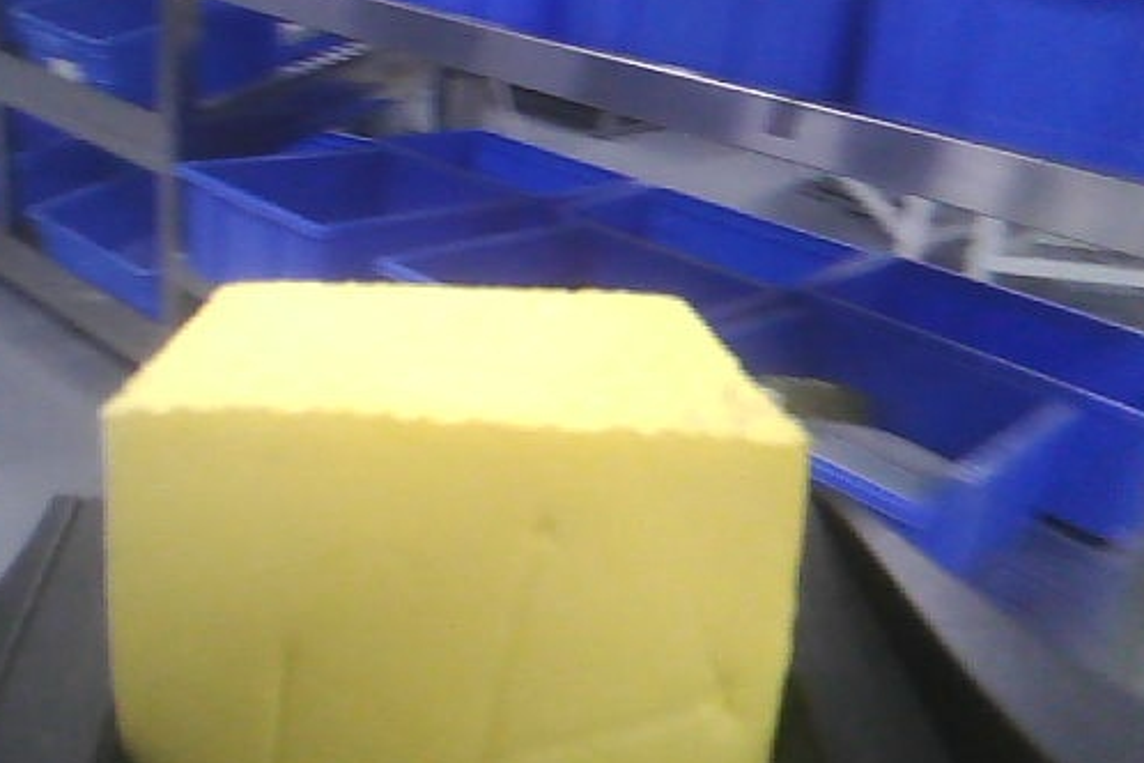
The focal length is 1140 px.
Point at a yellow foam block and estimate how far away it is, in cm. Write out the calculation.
Location: (455, 575)
Edge pixels: (106, 565), (798, 565)
Size in the image = 798 − 106 = 692 px
Real size ≈ 5.0 cm
Depth = focal length × real size / size in the image = 1140 × 5.0 / 692 = 8.2 cm
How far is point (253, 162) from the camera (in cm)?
197.9
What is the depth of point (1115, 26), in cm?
96.9
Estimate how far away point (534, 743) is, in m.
0.09
